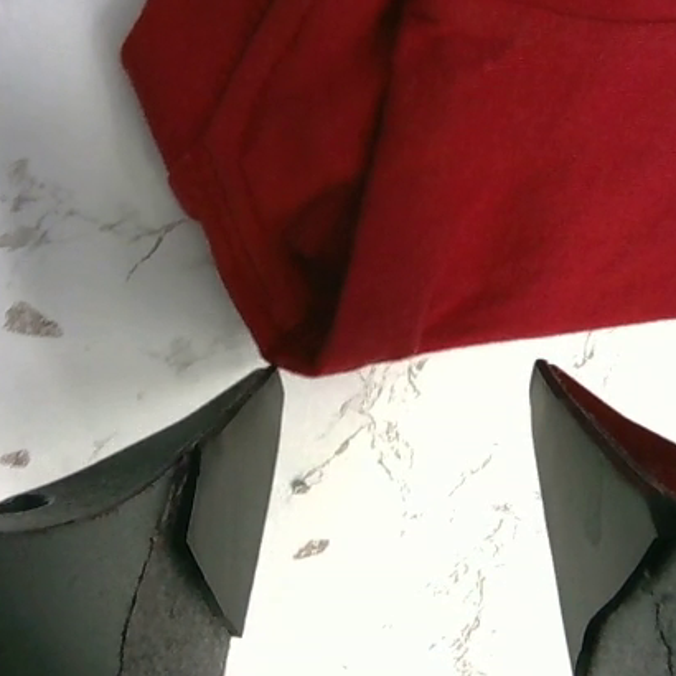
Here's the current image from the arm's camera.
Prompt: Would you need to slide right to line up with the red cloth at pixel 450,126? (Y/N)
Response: Y.

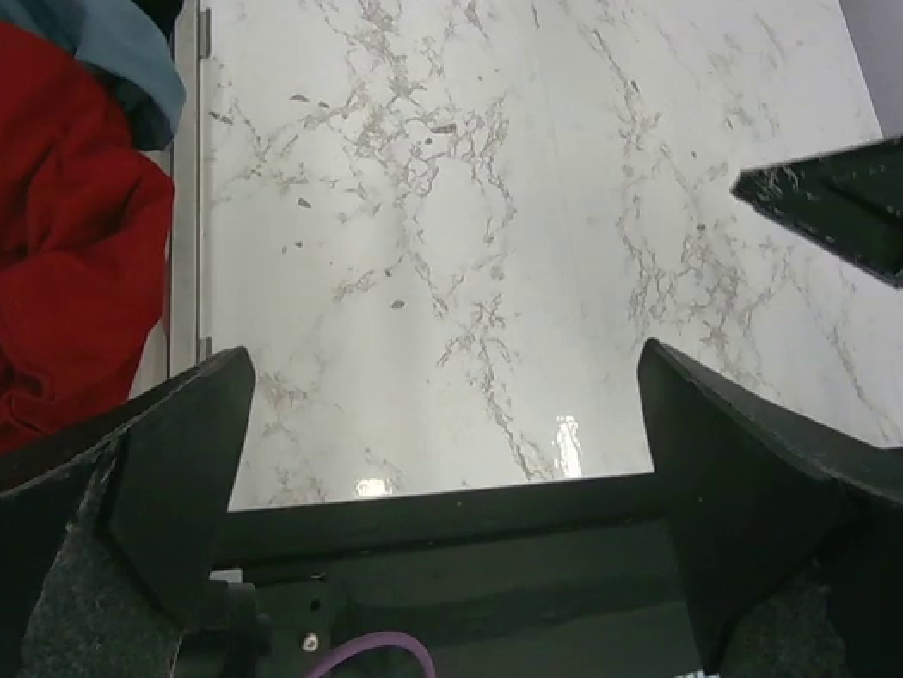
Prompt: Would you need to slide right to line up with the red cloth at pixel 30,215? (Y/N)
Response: N.

